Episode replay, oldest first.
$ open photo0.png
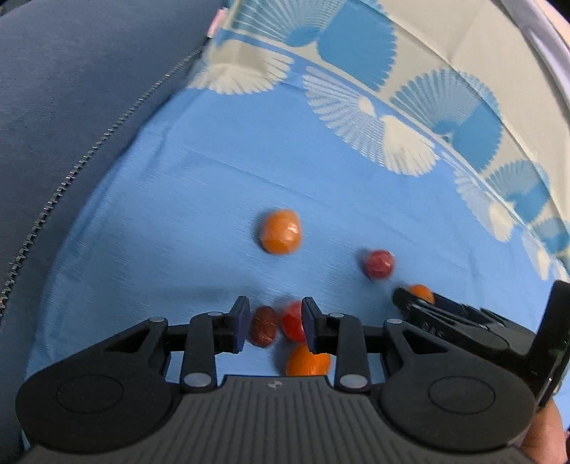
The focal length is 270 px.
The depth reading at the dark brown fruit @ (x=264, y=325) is 19.1 centimeters.
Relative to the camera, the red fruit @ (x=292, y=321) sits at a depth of 19.7 centimeters.
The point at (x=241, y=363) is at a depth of 18.6 centimeters.
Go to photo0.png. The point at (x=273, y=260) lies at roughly 23.6 centimeters from the camera.
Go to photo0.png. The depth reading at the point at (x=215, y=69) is 34.4 centimeters.
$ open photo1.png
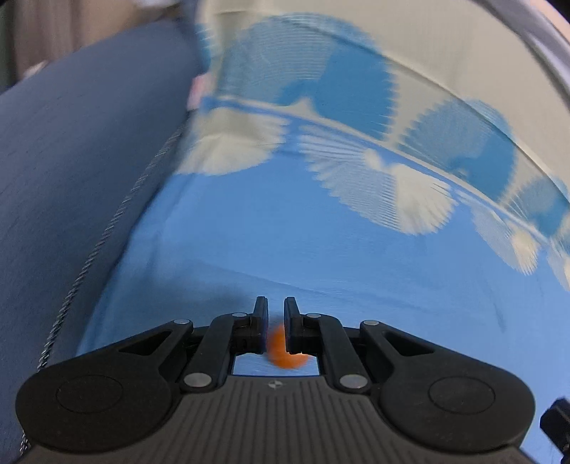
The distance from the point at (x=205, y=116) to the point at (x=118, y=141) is 18.9 centimeters.
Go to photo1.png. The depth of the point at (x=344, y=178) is 36.3 centimeters.
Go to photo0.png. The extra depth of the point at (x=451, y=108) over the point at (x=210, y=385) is 31.2 centimeters.
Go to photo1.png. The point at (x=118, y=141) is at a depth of 19.4 centimeters.
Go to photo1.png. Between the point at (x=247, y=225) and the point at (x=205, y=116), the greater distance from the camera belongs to the point at (x=205, y=116).
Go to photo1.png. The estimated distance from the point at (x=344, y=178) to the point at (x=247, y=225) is 16.4 centimeters.
